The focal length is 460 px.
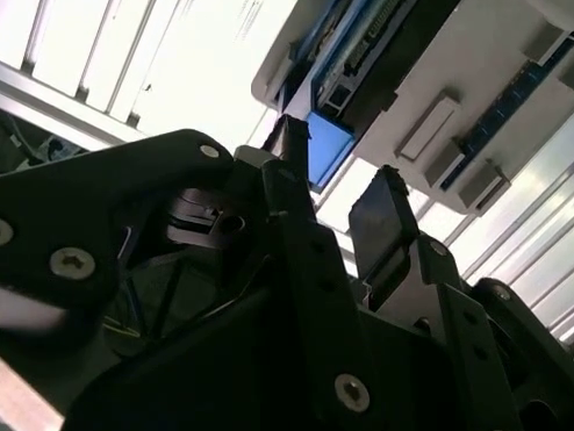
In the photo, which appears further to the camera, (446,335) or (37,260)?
(446,335)

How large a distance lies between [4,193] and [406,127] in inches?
11.85

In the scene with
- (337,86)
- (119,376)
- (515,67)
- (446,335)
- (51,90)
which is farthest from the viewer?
(51,90)

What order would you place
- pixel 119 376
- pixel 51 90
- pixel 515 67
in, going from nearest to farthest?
pixel 119 376
pixel 515 67
pixel 51 90

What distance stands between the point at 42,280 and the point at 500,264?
42.2 centimetres

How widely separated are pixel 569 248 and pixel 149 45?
1.276ft

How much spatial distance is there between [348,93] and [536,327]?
10.6 cm

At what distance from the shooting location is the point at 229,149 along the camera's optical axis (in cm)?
36.2

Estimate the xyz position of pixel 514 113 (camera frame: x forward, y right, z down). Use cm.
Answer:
(30.2, 15.3, -6.9)

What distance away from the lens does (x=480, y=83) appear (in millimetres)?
317

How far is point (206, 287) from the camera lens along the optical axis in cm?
143.8

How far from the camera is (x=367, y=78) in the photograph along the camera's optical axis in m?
0.172

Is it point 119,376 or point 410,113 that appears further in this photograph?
point 410,113

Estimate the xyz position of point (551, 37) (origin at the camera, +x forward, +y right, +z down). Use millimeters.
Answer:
(284, 170, -114)

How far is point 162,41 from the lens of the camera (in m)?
0.319

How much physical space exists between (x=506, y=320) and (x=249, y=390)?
7.1cm

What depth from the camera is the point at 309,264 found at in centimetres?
8.4

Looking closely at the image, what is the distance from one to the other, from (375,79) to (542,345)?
0.110m

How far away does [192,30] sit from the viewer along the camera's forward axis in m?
0.314

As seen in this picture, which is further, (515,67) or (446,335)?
(515,67)

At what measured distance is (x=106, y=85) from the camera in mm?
338

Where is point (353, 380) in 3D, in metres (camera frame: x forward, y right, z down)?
(0.066, 0.010, 0.023)

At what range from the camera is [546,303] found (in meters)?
0.439
